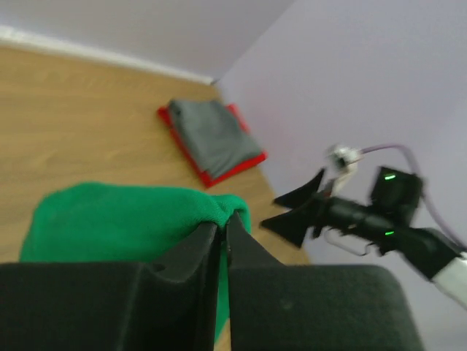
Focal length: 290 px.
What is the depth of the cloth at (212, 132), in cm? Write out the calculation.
Real span ≈ 16.7 cm
Endpoints: (191, 101), (234, 165)
Apparent span = √((234 − 191)² + (165 − 101)²) = 77 px
Distance from the camera = focal length × real span / apparent span = 290 × 16.7 / 77 = 62.9 cm
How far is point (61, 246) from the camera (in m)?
0.120
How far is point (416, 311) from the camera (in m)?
0.679
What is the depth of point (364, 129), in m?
0.701
